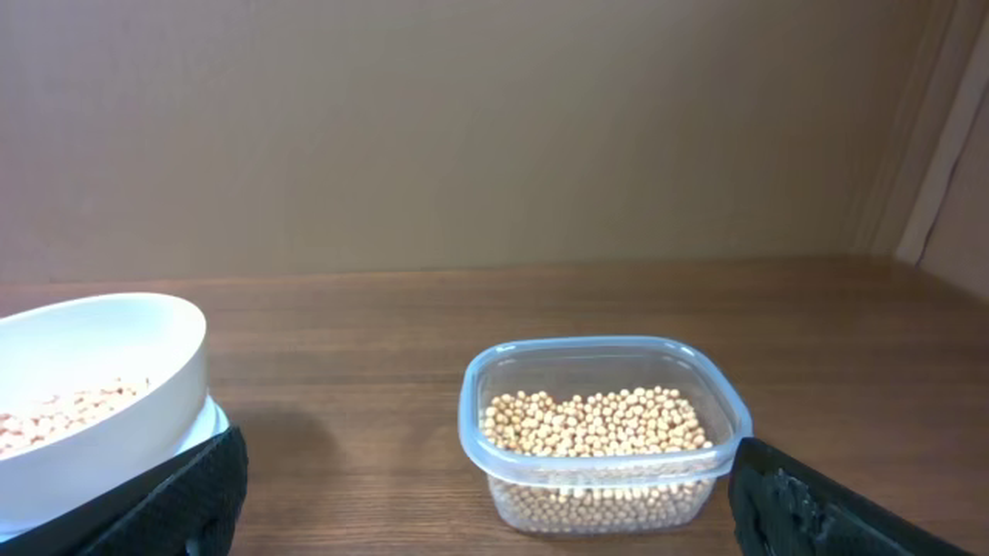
Counting only the direction the gripper points, the white bowl seen at column 81, row 342 is ahead of the jaw tips by 8.9 inches.
With respect to the fingers, the white bowl seen at column 81, row 342 is located on the left.
